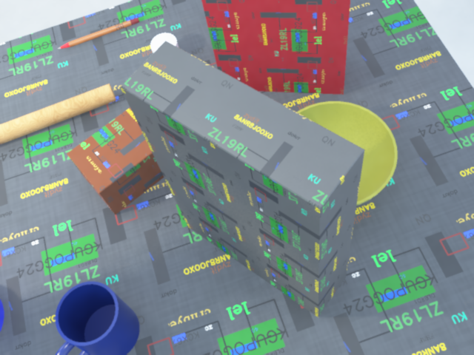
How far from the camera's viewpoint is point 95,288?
61.1cm

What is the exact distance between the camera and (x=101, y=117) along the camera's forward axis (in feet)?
2.612

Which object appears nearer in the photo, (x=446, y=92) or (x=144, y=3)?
(x=446, y=92)

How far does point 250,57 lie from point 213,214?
0.241 m

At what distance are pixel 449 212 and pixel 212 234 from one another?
27.6 centimetres

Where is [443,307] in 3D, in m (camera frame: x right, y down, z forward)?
(0.222, 0.140, 0.623)

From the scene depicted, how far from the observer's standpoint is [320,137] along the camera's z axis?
412mm

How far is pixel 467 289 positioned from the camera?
2.063 feet

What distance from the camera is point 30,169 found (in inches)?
30.31

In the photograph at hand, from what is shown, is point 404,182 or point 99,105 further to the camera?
point 99,105

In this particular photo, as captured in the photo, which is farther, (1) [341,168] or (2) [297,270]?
(2) [297,270]

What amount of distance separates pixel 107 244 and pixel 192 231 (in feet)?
0.343

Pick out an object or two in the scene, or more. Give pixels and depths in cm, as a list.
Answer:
- pen (101, 33): 86.2 cm

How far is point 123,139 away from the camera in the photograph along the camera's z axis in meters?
0.699

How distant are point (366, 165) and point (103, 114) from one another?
1.186 ft

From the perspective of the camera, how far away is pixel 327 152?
0.405m

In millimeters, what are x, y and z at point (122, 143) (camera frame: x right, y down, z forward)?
(-138, -41, 696)

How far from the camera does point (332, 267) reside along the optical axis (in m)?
0.546
